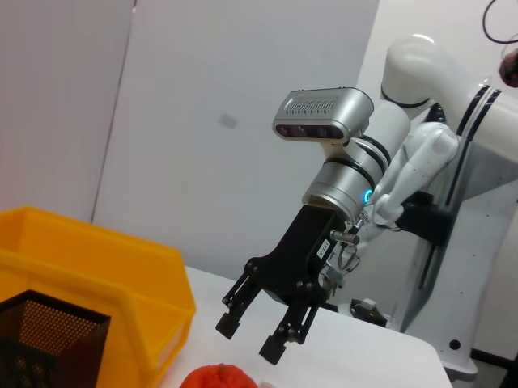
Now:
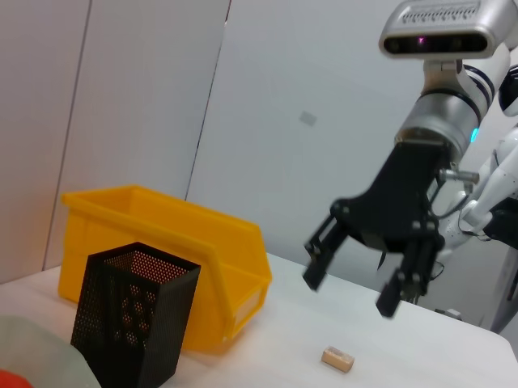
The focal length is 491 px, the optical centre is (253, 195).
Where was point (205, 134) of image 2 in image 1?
[114, 138]
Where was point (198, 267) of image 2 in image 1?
[107, 318]
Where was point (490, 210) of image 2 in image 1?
[402, 203]
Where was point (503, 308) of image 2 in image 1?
[415, 296]
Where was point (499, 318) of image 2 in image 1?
[412, 305]
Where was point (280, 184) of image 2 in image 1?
[200, 192]
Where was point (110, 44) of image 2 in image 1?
out of view
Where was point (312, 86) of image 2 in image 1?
[231, 86]
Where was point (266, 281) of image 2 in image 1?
[190, 314]
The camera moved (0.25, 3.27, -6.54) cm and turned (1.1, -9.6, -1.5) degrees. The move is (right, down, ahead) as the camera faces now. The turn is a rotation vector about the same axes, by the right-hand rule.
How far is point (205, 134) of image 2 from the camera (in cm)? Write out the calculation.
In image 1: (114, 138)
Lens distortion: small
Without the rotation = (114, 138) rotated by (-1.1, 9.6, 1.5) degrees = (201, 147)
Shift in y = 147 - 134 = 13 px
Pixels from centre = 147 - 195 = -48 px
Depth = (focal length × move down - pixels from centre × move ahead) / shift = (491 × 3.27 - (-48) × (-6.54)) / 13 = (1605.57 - 313.92) / 13 = 1291.65 / 13 = 99.4 cm
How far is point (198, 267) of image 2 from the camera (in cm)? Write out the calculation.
In image 1: (107, 318)
Lens distortion: small
Without the rotation = (107, 318) rotated by (-1.1, 9.6, 1.5) degrees = (189, 321)
Shift in y = 321 - 267 = 54 px
Pixels from centre = 321 - 195 = 126 px
Depth = (focal length × move down - pixels from centre × move ahead) / shift = (491 × 3.27 - 126 × (-6.54)) / 54 = (1605.57 - (-824.04)) / 54 = 2429.61 / 54 = 45.0 cm
